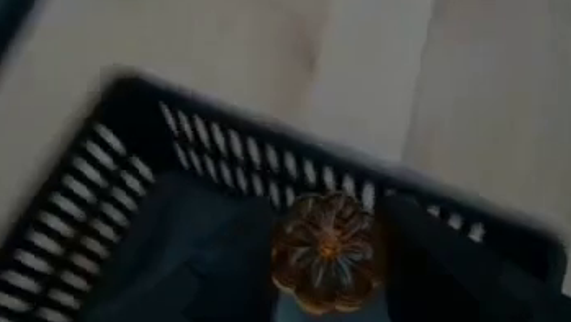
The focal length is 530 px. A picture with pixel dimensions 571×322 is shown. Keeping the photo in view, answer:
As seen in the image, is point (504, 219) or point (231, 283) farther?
point (504, 219)

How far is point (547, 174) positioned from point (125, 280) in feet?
0.54

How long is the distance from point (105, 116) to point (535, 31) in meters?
0.18

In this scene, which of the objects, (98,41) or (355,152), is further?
(98,41)

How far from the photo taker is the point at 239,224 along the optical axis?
3.66 inches

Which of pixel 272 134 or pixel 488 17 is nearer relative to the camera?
pixel 272 134

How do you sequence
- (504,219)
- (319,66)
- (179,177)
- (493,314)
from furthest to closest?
(319,66), (179,177), (504,219), (493,314)

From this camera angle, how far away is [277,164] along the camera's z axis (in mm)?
173

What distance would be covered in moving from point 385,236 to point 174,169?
0.407 ft

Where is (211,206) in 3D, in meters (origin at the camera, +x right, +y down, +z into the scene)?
(-0.028, 0.017, 0.205)

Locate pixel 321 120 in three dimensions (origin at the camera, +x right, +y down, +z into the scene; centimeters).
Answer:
(1.5, -1.7, 22.3)

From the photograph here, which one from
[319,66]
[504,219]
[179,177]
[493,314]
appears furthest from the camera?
[319,66]

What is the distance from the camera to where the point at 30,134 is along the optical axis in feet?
0.75

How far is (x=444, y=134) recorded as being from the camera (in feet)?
0.71

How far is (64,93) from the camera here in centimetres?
23.5

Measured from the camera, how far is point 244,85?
0.758 ft

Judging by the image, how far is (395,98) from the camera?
0.736 feet

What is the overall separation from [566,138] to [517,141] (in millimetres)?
19

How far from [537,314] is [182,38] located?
209 millimetres

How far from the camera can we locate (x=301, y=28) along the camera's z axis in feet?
0.79

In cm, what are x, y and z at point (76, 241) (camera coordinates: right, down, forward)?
(-7.3, 2.8, 18.6)

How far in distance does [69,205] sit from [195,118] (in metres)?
0.06

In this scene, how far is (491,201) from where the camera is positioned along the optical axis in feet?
0.67
